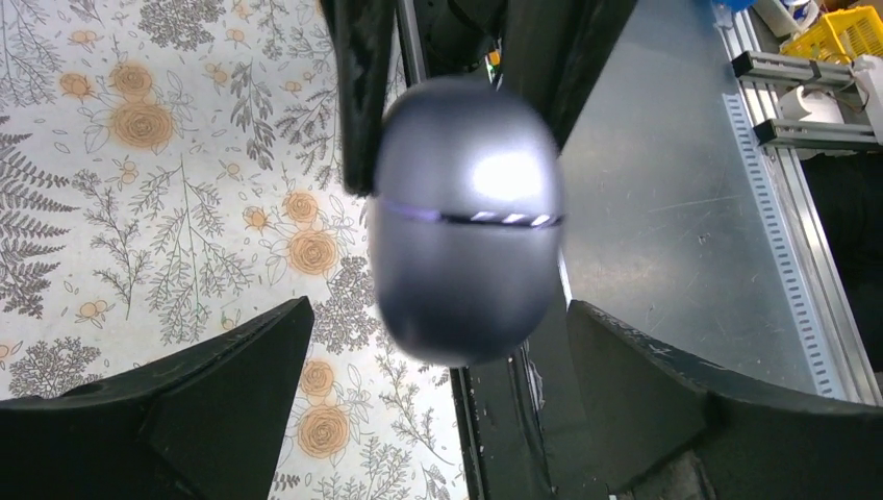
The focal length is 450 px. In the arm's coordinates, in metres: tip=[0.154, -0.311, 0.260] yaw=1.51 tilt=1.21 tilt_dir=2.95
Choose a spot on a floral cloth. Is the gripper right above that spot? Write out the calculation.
Floral cloth: at (182, 221)
Where the gripper would land: (343, 363)
Gap right in the picture ≈ -0.137 m
Gap up in the picture ≈ 0.107 m
Picture right, in the arm's axes = (cos(yaw), sin(yaw)) = (cos(1.51), sin(1.51)) = (0.061, 0.998)
Picture up, in the arm's axes = (-sin(yaw), cos(yaw)) = (-0.998, 0.061)
Move = gap right * picture right + gap up * picture up = -0.137 * (0.061, 0.998) + 0.107 * (-0.998, 0.061) = (-0.115, -0.130) m
Target = tip + move = (0.154, -0.311) + (-0.115, -0.130) = (0.039, -0.441) m
Length of the move = sqrt((-0.115)^2 + (-0.130)^2) = 0.174 m
Lined up (within 0.02 m)? 0.174 >= 0.02, so no
